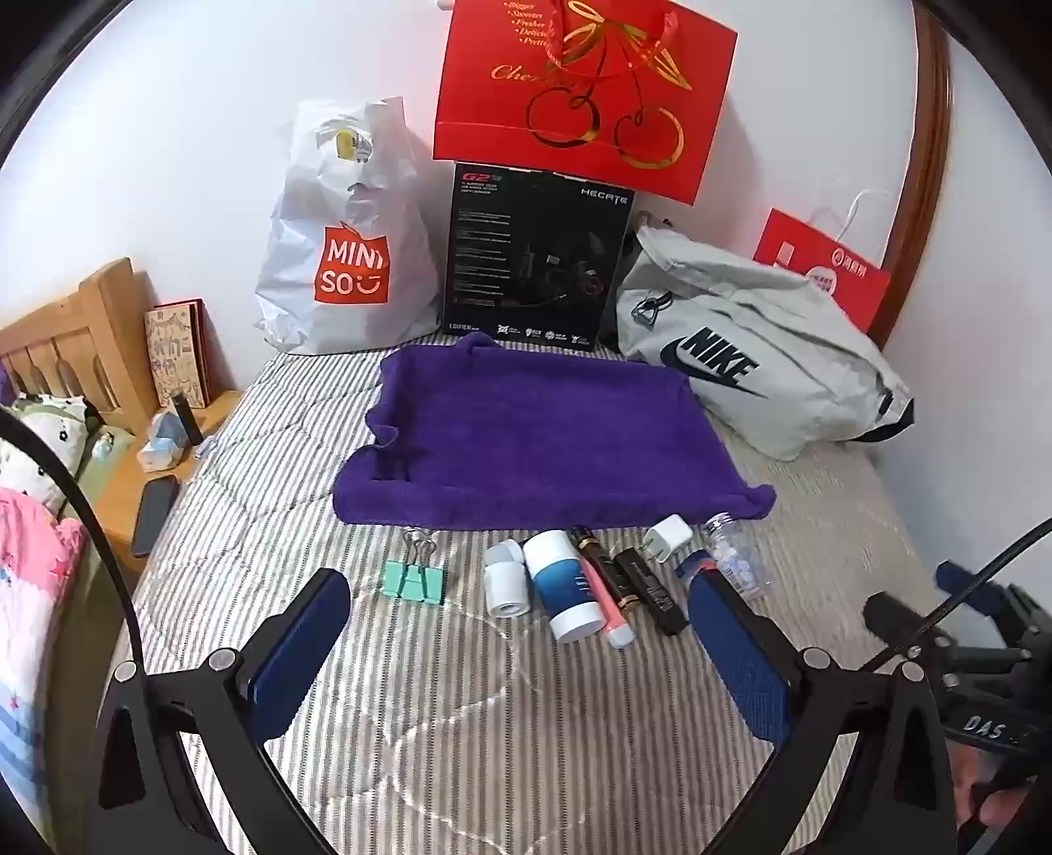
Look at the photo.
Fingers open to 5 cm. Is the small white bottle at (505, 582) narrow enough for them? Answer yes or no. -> yes
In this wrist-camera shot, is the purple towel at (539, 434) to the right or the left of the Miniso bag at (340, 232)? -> right
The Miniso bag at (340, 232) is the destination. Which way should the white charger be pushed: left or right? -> left
